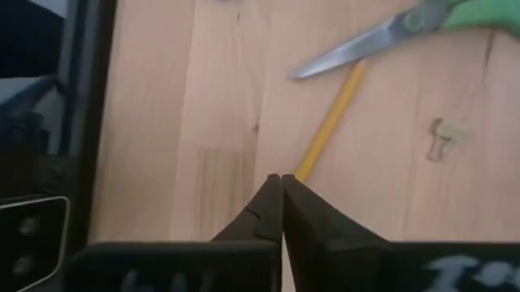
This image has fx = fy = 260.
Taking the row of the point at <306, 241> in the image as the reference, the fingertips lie above it.
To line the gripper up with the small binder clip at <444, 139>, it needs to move 10.0 centimetres right.
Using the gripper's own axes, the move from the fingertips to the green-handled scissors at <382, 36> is 6.1 centimetres right, 6.1 centimetres up and 7.2 centimetres forward.
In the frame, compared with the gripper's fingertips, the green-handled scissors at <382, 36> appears higher.
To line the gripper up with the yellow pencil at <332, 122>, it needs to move 3.2 centimetres right.
